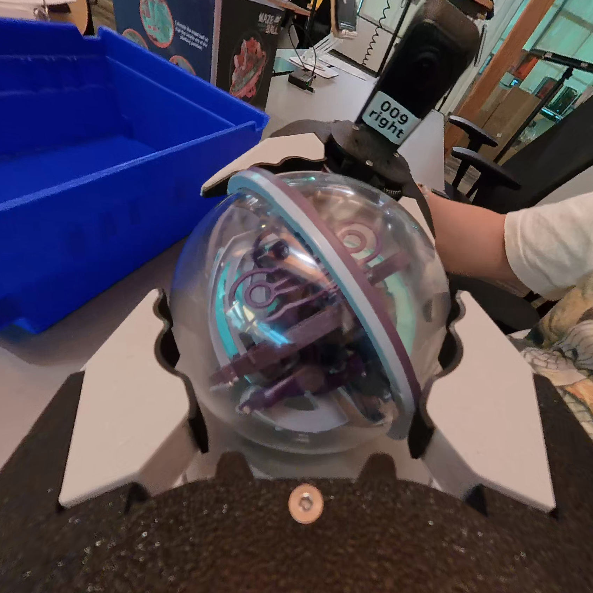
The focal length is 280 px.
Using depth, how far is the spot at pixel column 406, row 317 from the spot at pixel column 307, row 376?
4.5 cm

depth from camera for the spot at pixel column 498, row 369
8.0 cm

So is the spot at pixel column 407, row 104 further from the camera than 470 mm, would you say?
No

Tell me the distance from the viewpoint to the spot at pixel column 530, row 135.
440.2 cm

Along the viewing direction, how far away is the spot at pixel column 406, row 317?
10.9 cm

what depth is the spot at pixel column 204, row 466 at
17.3 cm

